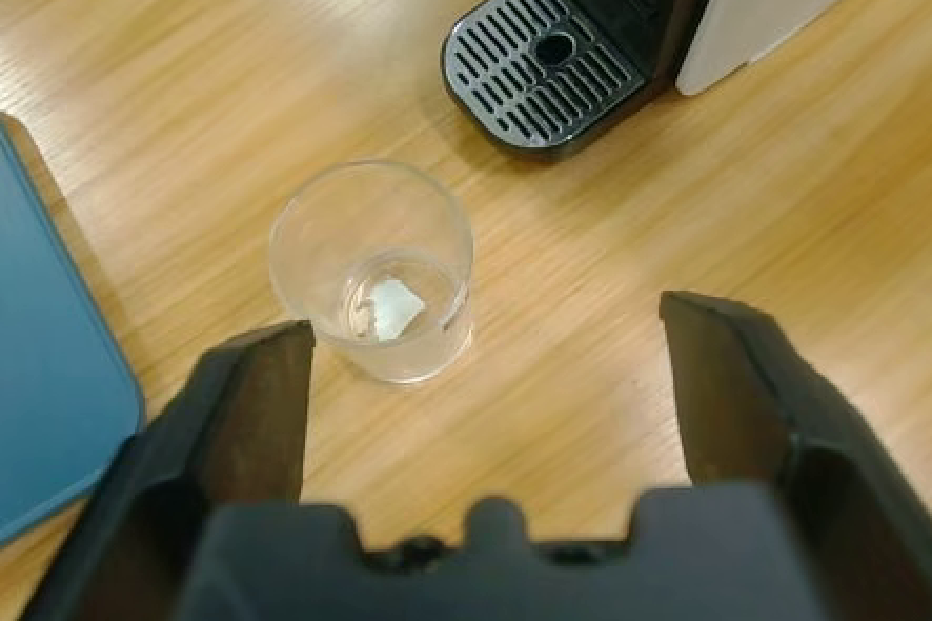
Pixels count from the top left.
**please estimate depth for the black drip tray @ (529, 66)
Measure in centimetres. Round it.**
Estimated at 30 centimetres.

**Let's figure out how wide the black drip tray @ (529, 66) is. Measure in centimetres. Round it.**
About 8 centimetres.

